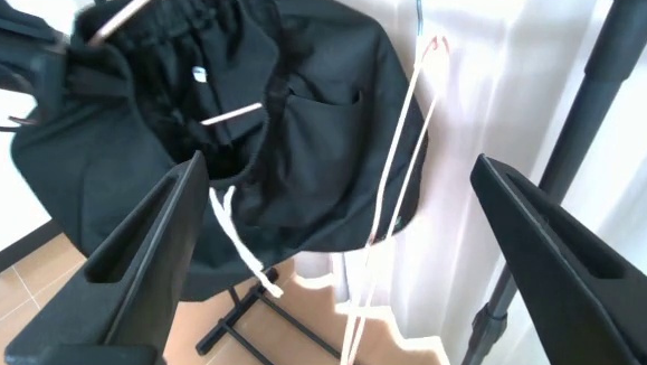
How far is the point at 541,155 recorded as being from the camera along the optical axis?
59.0 centimetres

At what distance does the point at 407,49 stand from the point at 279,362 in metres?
1.10

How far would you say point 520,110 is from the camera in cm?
58.8

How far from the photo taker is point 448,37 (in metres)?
0.58

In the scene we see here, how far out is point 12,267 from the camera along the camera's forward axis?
1.53 metres

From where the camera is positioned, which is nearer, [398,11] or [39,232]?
[398,11]

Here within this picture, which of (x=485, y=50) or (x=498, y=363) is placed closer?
(x=485, y=50)

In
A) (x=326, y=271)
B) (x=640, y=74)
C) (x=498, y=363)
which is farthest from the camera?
(x=326, y=271)

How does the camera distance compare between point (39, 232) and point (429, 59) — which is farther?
point (39, 232)

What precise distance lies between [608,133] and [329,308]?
1110 millimetres

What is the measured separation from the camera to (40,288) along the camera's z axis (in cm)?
144.5

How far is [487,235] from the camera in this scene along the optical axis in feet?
2.64

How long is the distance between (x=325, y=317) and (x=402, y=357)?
31.1 centimetres

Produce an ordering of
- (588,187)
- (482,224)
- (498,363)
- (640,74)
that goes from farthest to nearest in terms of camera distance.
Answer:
(498,363) > (482,224) > (588,187) > (640,74)

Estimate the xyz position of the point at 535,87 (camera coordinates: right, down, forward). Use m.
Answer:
(0.322, -0.143, 0.548)

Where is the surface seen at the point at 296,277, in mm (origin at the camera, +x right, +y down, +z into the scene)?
(-115, 399, 1500)

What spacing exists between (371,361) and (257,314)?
0.46 m

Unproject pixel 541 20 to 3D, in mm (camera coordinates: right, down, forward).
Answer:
(299, -222, 494)

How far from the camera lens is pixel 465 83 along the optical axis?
619 millimetres

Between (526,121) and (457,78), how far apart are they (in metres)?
0.13

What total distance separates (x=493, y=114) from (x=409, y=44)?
193mm

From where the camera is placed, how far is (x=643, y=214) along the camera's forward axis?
55.8 cm

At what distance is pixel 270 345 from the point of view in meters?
1.29
